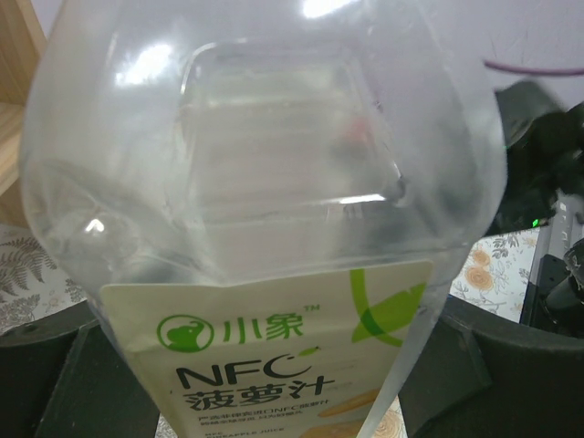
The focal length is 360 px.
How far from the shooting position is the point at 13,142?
0.307m

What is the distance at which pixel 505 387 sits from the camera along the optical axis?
0.201 feet

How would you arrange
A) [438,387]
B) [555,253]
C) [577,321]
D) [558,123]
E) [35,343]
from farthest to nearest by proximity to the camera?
[555,253] → [577,321] → [558,123] → [438,387] → [35,343]

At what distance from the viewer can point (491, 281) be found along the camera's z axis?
0.512 metres

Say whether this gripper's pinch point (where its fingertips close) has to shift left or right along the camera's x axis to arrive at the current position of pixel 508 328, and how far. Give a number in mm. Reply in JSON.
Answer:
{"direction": "right", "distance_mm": 51}

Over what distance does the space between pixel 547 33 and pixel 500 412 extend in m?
0.669

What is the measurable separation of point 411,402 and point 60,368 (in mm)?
94

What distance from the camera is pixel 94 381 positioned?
0.254ft

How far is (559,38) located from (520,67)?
2.29 inches

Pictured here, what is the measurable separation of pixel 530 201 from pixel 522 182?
0.072 feet

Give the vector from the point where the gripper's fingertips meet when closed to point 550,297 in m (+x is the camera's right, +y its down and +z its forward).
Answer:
(0.361, 0.084, 0.329)

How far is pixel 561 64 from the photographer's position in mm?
545

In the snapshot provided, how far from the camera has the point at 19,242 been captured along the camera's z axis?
49.3 centimetres

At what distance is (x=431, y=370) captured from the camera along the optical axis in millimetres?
93

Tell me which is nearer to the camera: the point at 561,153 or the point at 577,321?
the point at 561,153

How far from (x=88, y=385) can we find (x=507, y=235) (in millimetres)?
641

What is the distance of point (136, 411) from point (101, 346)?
3.1 centimetres

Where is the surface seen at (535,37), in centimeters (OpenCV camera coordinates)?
(38.5, -28.3, 54.3)

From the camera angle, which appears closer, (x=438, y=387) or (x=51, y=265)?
(x=438, y=387)

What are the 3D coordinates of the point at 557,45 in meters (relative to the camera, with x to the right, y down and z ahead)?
(0.412, -0.268, 0.535)

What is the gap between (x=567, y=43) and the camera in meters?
0.528

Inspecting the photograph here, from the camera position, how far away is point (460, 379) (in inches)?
3.02

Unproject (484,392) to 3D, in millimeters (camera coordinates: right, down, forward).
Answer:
(38, 32, 67)

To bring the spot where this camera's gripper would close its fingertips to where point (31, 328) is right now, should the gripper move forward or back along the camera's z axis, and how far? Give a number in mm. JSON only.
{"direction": "back", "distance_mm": 72}

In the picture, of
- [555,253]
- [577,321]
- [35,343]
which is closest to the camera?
[35,343]

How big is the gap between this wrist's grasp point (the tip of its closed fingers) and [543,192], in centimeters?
20.9

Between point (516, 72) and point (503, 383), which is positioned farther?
point (516, 72)
